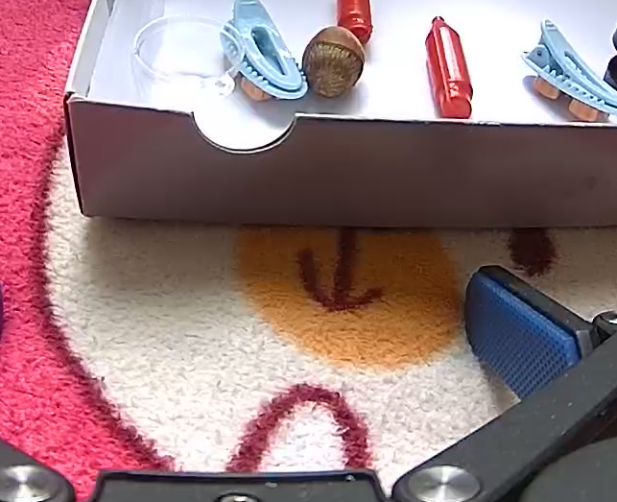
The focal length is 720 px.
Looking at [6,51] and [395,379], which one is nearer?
[395,379]

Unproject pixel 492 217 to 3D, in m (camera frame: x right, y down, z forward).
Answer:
(0.044, -0.007, 0.168)

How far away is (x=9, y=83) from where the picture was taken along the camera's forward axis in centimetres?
19.5

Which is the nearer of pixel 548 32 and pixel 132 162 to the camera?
pixel 132 162

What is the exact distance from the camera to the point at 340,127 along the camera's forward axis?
0.143 meters

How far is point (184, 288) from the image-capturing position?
15.5cm

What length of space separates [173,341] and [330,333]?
0.107ft

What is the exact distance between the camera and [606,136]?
0.491 ft

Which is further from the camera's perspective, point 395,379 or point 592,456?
point 395,379

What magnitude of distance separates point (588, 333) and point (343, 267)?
0.225ft

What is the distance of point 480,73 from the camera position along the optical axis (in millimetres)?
215

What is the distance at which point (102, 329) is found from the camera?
146mm

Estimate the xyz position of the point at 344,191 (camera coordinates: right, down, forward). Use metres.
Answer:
(0.008, -0.013, 0.158)

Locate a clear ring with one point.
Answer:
(175, 50)

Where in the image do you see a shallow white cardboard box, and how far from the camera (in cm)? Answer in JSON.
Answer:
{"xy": [529, 173], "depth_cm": 15.7}

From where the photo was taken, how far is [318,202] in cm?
16.0

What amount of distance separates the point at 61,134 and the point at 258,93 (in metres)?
0.055

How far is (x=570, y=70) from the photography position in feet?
0.650

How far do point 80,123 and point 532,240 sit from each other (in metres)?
0.110
